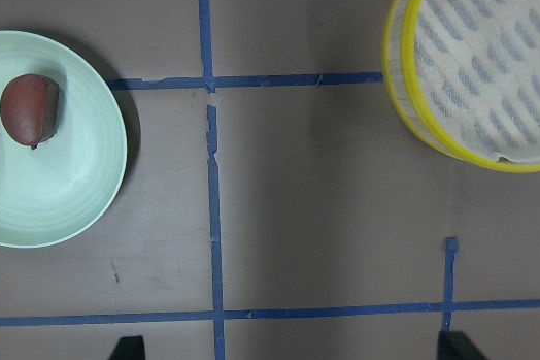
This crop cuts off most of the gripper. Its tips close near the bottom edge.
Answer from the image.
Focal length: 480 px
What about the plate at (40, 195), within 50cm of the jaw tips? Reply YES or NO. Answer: YES.
